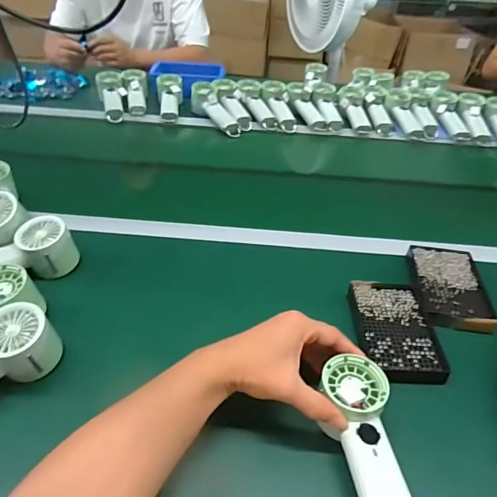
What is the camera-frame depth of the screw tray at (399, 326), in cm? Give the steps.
Edge pixels: (369, 281), (421, 384)
Physical size parallel to the image plane ≈ 14.4 cm
Size in the image = sqrt((421 - 369)^2 + (384 - 281)^2) = 115 px
Focal length ≈ 410 px
Distance from the camera = focal length * physical size / size in the image = 410 * 14.4 / 115 = 51.3 cm
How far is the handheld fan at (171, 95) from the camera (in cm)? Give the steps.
Edge pixels: (168, 74), (172, 122)
Physical size parallel to the image plane ≈ 12.5 cm
Size in the image = sqrt((172 - 168)^2 + (122 - 74)^2) = 48 px
Distance from the camera = focal length * physical size / size in the image = 410 * 12.5 / 48 = 106.8 cm
